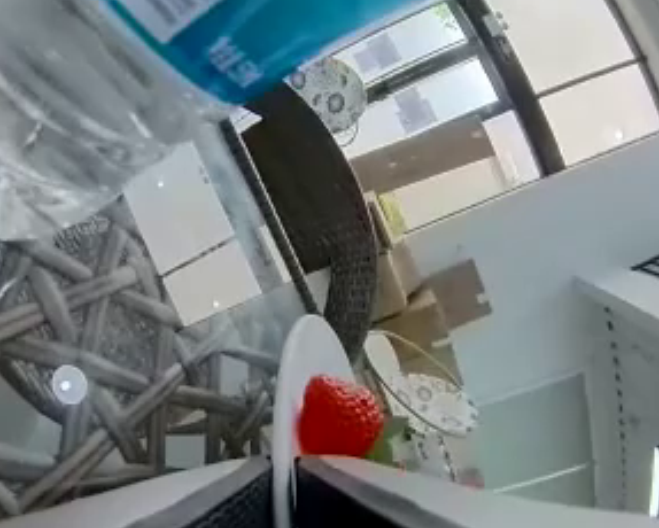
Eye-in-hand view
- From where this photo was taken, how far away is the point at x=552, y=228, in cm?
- It's 347.6 centimetres away.
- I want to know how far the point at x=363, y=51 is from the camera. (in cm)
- Roughly 382.4 centimetres from the viewpoint.
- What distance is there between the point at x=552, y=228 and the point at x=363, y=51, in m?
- Close to 2.898 metres.
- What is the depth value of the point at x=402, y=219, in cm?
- The camera is 404.1 centimetres from the point at x=402, y=219.
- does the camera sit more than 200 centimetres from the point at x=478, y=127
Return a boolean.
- true
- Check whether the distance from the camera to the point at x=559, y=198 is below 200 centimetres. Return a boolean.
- false
